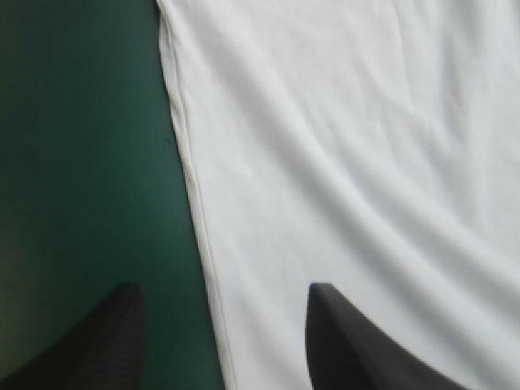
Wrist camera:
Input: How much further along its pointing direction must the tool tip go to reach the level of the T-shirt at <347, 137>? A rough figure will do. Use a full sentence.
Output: In the gripper's forward direction, the gap from the tips to the T-shirt at <347, 137> measures 13 cm.
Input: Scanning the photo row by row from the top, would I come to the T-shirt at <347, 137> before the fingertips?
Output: Yes.
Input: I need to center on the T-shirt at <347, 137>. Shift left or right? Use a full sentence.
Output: Aligning the TCP with the T-shirt at <347, 137> requires a shift to the right.
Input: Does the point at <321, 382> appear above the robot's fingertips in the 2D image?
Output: No.
